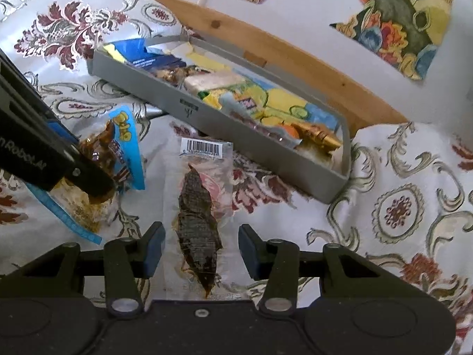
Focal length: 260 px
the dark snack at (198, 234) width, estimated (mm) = 22
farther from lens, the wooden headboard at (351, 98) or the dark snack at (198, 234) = wooden headboard
